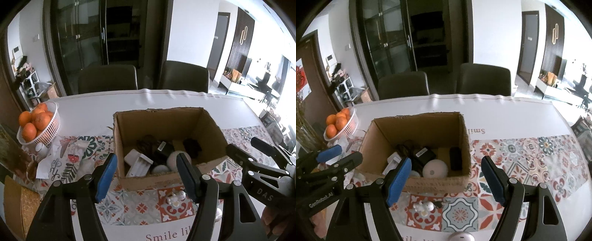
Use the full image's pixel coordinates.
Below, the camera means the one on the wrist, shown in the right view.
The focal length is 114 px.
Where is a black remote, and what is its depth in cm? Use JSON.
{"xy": [455, 160], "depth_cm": 30.5}
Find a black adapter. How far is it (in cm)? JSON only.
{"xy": [423, 154], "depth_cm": 31.6}
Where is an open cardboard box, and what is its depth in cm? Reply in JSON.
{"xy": [373, 156], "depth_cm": 24.8}
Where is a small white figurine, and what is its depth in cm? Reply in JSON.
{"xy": [424, 207], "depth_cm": 22.5}
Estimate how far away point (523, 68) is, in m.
2.451
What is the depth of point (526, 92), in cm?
200.9
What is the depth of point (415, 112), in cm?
51.1
